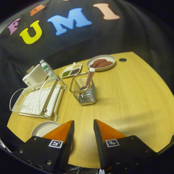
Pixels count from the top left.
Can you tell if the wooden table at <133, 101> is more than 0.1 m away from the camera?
Yes
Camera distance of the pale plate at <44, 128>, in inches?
10.4 in
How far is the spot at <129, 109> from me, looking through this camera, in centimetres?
22.6 cm
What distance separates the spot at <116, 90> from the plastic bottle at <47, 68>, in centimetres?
50.7 cm
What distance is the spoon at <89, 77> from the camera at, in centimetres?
20.3 cm
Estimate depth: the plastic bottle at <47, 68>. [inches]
21.0 in
